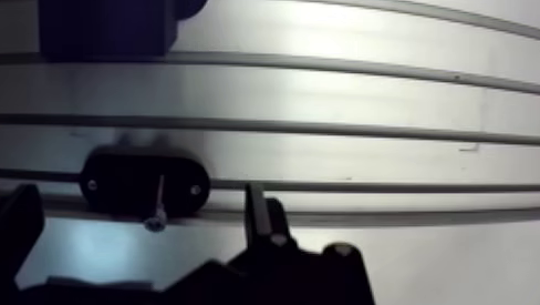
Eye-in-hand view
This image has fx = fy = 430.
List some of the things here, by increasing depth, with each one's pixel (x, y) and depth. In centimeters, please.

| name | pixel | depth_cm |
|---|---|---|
| metal screw | [157, 222] | 29.0 |
| black oval bracket | [146, 185] | 32.5 |

